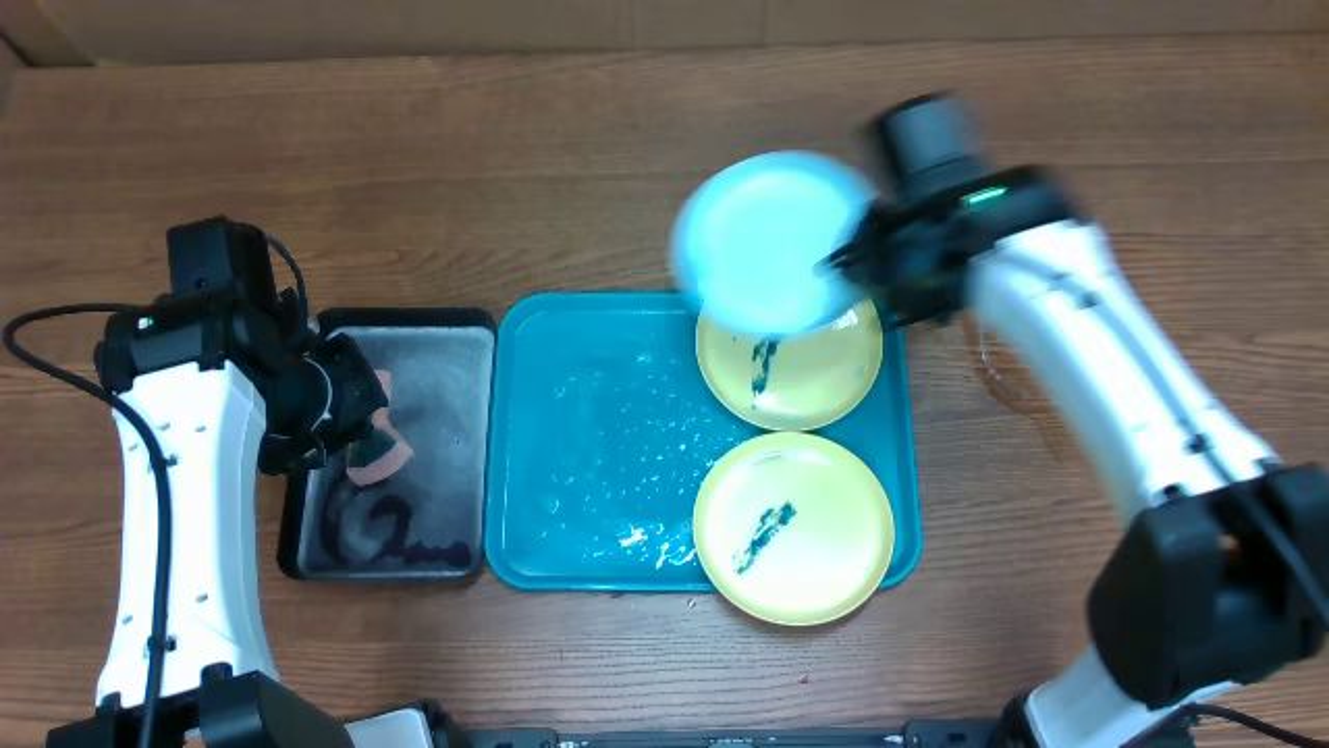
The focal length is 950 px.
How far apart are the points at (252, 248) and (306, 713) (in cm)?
31.7
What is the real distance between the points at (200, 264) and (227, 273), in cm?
1.8
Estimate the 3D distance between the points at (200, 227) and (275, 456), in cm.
17.6
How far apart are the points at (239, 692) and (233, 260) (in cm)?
30.2
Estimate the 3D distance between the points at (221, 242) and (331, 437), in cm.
16.2
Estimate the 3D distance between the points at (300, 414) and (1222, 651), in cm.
55.5
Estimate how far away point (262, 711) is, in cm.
39.6
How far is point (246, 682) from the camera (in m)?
0.40
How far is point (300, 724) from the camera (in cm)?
43.0
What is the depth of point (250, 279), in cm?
61.0
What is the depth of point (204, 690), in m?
0.40
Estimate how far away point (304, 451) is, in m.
0.68
